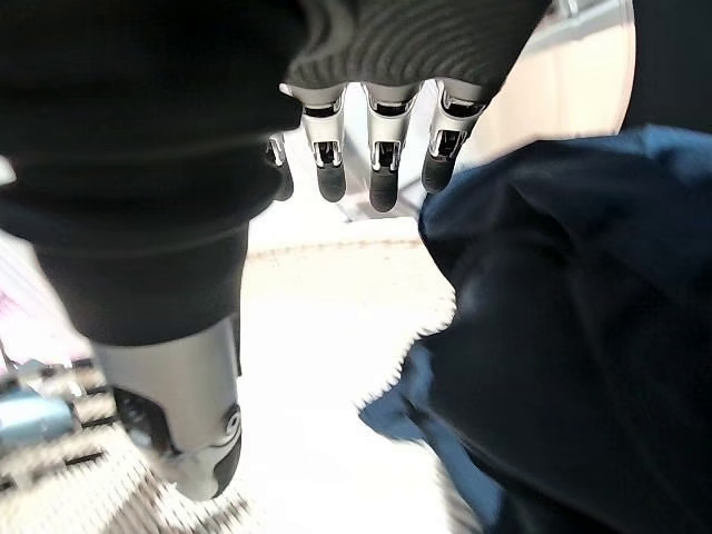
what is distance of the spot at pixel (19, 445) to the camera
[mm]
153 mm.
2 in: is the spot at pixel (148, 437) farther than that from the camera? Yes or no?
Yes.
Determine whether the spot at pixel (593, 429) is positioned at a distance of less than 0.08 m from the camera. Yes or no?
No.
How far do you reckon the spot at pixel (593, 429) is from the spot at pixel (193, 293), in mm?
128 mm.
